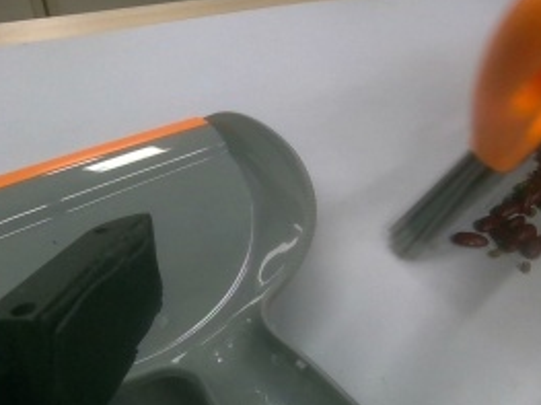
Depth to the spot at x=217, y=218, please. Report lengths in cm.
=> 20.9 centimetres
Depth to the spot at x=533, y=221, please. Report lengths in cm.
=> 22.3 centimetres
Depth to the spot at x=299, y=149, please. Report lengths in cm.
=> 25.8 centimetres
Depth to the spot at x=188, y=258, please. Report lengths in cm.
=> 19.1 centimetres
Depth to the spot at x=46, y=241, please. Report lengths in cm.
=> 19.3 centimetres
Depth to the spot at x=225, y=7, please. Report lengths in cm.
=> 47.6 centimetres
